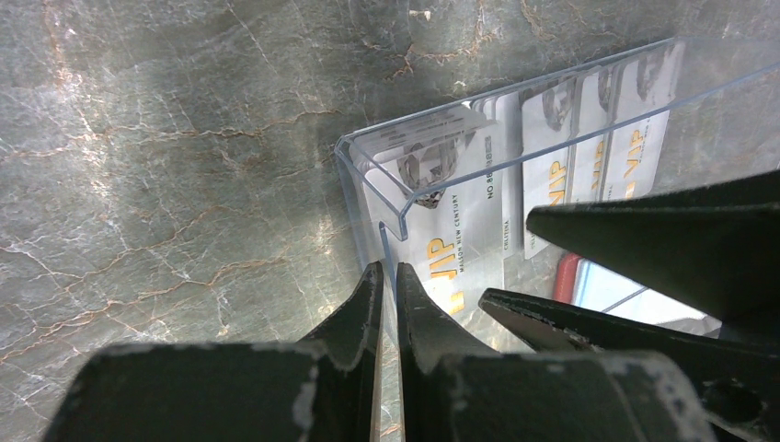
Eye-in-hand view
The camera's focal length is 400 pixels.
Input: How far does the hand have to reach forward to get level with the white credit card at pixel (548, 108)? Measure in centimeters. Number only.
Output: 7.6
Input: Operator check: the white credit card at pixel (548, 108) left or right of TCP?
Output: right
